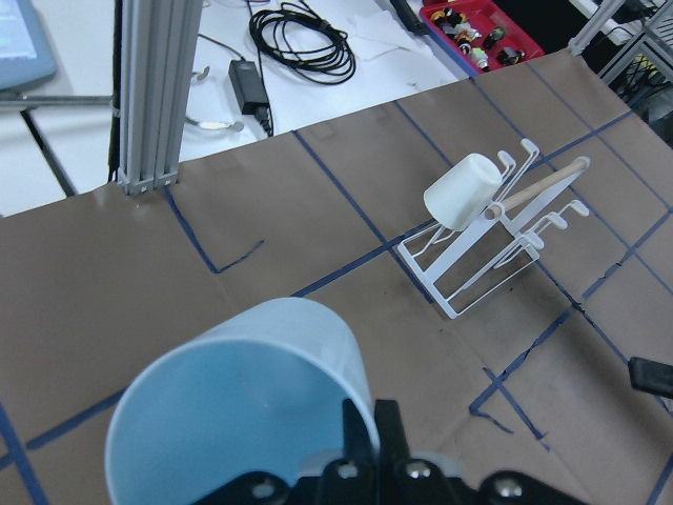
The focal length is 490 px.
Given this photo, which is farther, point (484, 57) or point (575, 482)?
point (484, 57)

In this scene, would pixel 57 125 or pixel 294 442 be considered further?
pixel 57 125

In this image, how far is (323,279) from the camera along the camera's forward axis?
2.109 ft

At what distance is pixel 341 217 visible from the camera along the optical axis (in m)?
0.710

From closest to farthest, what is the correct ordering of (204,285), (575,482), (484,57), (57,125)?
(204,285) < (575,482) < (57,125) < (484,57)

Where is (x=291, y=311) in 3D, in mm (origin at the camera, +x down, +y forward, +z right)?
(20, 171, -17)

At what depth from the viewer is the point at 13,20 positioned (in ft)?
2.416

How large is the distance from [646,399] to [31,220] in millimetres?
870

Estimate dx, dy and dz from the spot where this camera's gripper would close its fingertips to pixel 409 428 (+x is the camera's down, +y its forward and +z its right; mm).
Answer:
(147, 414, 71)

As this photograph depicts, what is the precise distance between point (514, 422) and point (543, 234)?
14.34 inches

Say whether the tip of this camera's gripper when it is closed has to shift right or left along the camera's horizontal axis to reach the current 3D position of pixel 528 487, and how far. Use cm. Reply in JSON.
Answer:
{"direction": "right", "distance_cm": 2.8}

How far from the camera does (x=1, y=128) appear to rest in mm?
669

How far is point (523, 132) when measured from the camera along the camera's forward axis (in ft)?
3.305

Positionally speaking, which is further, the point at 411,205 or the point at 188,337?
the point at 411,205

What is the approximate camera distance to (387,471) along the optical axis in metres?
0.124

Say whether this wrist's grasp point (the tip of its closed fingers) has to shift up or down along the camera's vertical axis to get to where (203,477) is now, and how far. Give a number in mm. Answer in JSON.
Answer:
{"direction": "down", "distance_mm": 20}

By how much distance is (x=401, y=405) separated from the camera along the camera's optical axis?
23.07 inches

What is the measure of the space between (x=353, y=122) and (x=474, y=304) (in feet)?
1.196

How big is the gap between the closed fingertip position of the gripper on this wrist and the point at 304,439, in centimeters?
4.2

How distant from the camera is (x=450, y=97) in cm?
97.8

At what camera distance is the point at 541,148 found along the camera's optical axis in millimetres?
1001

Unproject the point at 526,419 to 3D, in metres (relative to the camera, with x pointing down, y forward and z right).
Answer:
(0.216, 0.640, 0.246)

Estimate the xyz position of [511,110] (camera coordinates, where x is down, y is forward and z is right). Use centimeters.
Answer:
(-30.5, 103.6, 36.6)

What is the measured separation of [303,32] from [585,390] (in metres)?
0.864

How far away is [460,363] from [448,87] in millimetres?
599

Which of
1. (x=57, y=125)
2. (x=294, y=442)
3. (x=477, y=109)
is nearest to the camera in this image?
(x=294, y=442)

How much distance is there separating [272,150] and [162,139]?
20.9cm
